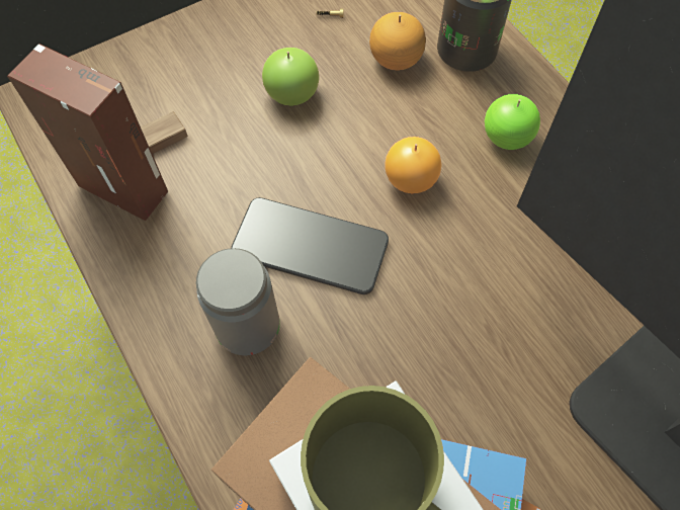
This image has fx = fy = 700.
- how far past the box @ (91, 130) is the block @ (164, 132), depth-wise
Round it.
- ~0.18 meters.
- Kindly provide the distance between the block @ (164, 132) and the box @ (91, 130). Round it.
- ~0.18 meters.
- Tell me how far into the scene point (621, 274) sits, measured from the camera. Round it.
- ~0.61 meters.
- Where along the depth axis is the jar @ (238, 301), counting from the camera? Round it.
- ~0.60 meters.
- The phone @ (313, 245) or point (21, 273), farther from camera?
- Point (21, 273).
- Where along the depth axis is point (598, 236), counting from the camera? Round it.
- ~0.60 meters.
- Less than 2 meters between the lens and point (324, 267)? Return a boolean.
- True
